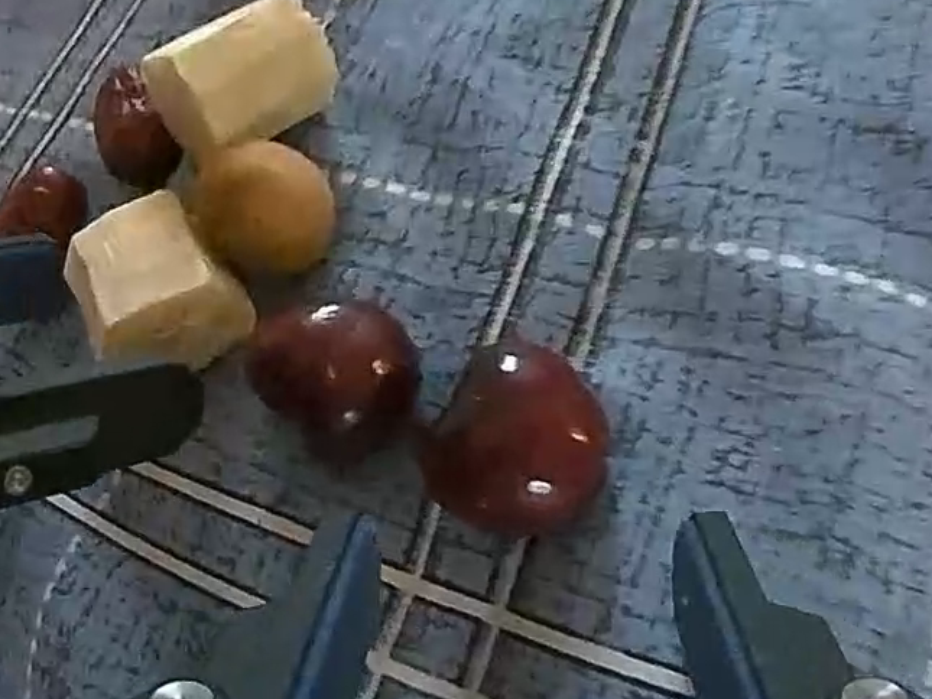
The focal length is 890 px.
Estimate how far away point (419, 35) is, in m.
0.19
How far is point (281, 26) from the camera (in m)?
0.17
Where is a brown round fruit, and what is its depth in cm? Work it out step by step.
Position in the image: (260, 201)
Edge pixels: (260, 142), (260, 273)
Span in the image = 273 - 142 = 131 px
True span: about 2.5 cm
Depth = focal length * true span / span in the image = 890 * 2.5 / 131 = 17.0 cm
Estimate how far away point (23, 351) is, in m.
0.18
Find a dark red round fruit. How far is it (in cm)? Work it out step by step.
Position in the image: (516, 448)
Edge pixels: (471, 525), (571, 367)
Span in the image = sqrt((571 - 471)^2 + (525 - 367)^2) = 187 px
True span: about 2.9 cm
Depth = focal length * true span / span in the image = 890 * 2.9 / 187 = 13.8 cm
